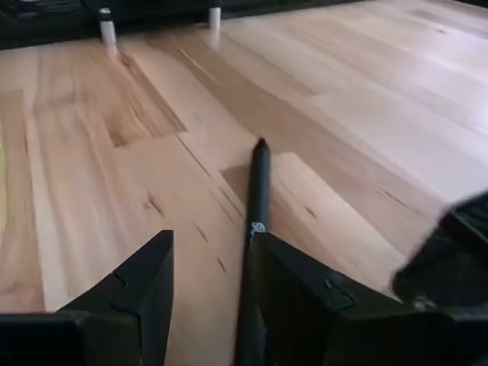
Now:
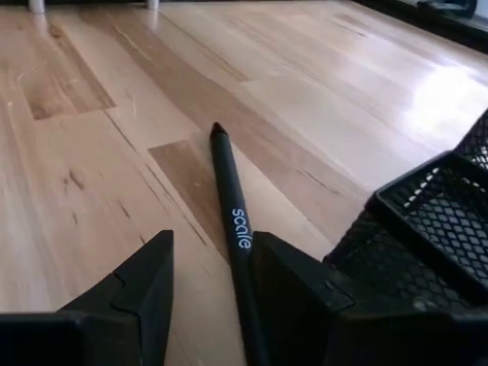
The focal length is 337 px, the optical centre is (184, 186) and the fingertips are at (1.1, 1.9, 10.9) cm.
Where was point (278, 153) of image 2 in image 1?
[351, 170]
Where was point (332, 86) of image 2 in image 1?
[407, 92]
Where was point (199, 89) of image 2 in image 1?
[265, 107]
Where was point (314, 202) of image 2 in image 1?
[395, 223]
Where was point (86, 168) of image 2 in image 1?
[163, 193]
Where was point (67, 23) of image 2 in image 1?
[136, 50]
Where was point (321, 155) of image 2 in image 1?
[398, 170]
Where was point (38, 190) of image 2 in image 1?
[123, 215]
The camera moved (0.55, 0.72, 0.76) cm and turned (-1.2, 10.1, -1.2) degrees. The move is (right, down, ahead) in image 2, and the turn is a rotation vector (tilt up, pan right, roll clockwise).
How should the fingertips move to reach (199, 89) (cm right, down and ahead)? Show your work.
Same point in image 1: (265, 107)
Lens distortion: small
Corrected for the turn = (265, 107) rotated by (1.2, -10.1, 1.2) degrees = (206, 103)
Disparity in y = 103 - 89 = 14 px
Pixels from centre = 103 - 186 = -83 px
Depth = (focal length * move down - pixels from centre * move ahead) / disparity = (337 * 0.72 - (-83) * 0.76) / 14 = (242.64 - (-63.08)) / 14 = 305.72 / 14 = 21.8 cm
Right of the camera = (x - centre x) * depth / focal length = (199 - 184) * 21.8 / 337 = 1.0 cm
Down from the camera = (y - centre y) * depth / focal length = (89 - 186) * 21.8 / 337 = -6.3 cm
From the fingertips = (right, down, depth) - fingertips = (1.0, -6.3, 21.8) - (1.1, 1.9, 10.9) = (-0.1, -8.2, 10.9) cm
Would the fingertips close on that exact spot? no
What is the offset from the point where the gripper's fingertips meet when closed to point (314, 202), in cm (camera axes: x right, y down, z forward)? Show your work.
Same point in image 1: (395, 223)
Lens distortion: small
Corrected for the turn = (395, 223) rotated by (1.2, -10.1, 1.2) degrees = (319, 216)
Disparity in y = 216 - 202 = 14 px
Pixels from centre = 216 - 186 = 30 px
Depth = (focal length * move down - pixels from centre * move ahead) / disparity = (337 * 0.72 - 30 * 0.76) / 14 = (242.64 - 22.8) / 14 = 219.84 / 14 = 15.7 cm
Right of the camera = (x - centre x) * depth / focal length = (314 - 184) * 15.7 / 337 = 6.1 cm
Down from the camera = (y - centre y) * depth / focal length = (202 - 186) * 15.7 / 337 = 0.7 cm
From the fingertips = (right, down, depth) - fingertips = (6.1, 0.7, 15.7) - (1.1, 1.9, 10.9) = (5.0, -1.2, 4.8) cm
Would the fingertips close on that exact spot? no
